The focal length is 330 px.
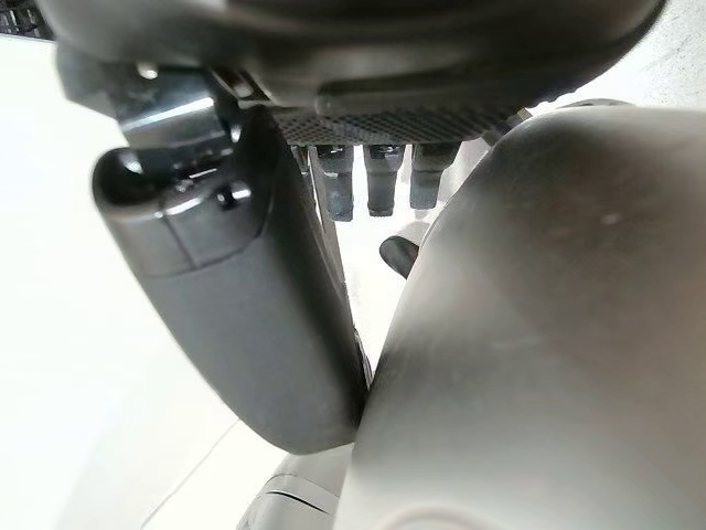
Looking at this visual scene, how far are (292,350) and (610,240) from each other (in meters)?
0.064

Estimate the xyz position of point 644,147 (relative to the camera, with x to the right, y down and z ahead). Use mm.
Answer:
(63, -28, 72)

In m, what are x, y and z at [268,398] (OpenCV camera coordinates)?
(-0.019, 0.027, 0.076)

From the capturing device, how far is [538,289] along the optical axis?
0.208 ft

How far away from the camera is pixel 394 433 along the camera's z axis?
0.228 ft

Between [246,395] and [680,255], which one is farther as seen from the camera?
[246,395]

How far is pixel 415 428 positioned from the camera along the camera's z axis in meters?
0.066

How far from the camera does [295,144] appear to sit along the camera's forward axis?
0.091 meters

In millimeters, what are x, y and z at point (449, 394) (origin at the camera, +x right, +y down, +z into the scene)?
(19, 23, 64)

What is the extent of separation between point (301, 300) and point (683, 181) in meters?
0.074

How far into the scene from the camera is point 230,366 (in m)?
0.071

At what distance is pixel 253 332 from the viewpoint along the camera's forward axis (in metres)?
0.066

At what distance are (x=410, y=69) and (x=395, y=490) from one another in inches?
2.95

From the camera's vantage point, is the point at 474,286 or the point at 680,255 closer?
the point at 680,255

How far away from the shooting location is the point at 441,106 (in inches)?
2.49

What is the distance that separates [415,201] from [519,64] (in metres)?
0.128

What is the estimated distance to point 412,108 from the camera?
6.4 centimetres

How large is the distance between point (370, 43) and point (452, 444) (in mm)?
66

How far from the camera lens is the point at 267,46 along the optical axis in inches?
1.85

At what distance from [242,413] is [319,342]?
0.083 ft

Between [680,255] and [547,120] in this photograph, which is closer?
[680,255]
